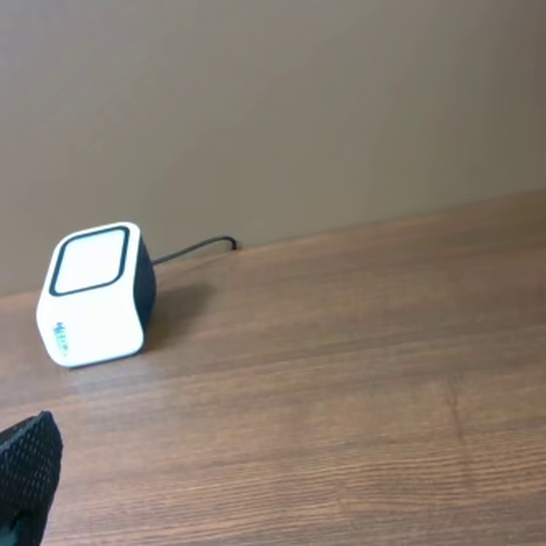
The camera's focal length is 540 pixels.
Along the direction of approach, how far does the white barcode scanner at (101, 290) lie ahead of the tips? That'd be 13.2 in.
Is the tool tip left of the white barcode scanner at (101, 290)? No
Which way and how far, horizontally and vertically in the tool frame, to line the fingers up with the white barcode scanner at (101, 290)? The gripper should go 7.5 in to the left and 6.1 in down.
